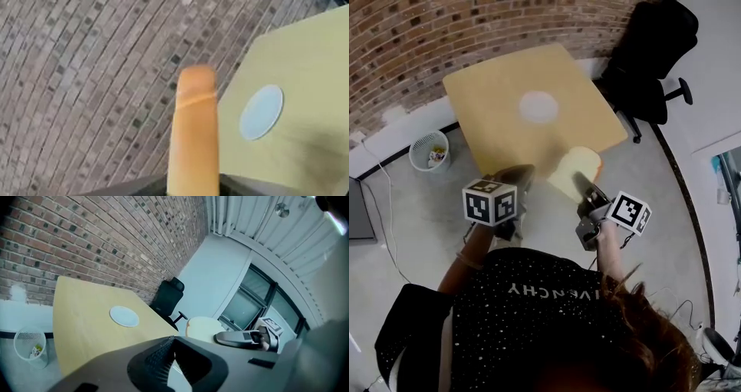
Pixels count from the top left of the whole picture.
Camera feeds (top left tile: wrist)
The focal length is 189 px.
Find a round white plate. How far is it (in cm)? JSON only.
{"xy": [260, 112], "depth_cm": 48.0}
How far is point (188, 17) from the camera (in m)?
0.944
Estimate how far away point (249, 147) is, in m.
0.451
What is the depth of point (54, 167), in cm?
90.9
